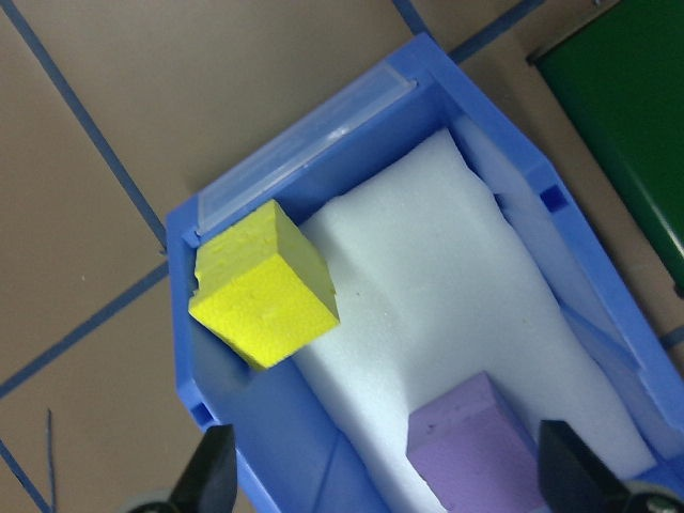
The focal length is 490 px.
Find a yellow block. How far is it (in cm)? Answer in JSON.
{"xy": [264, 296], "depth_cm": 25.9}
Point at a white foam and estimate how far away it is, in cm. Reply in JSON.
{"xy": [445, 299], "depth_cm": 32.5}
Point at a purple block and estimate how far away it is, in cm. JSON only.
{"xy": [471, 449], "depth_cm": 28.3}
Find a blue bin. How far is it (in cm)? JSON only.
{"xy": [297, 465], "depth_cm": 29.1}
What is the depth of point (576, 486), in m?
0.12
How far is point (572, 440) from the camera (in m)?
0.13
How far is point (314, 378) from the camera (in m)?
0.35
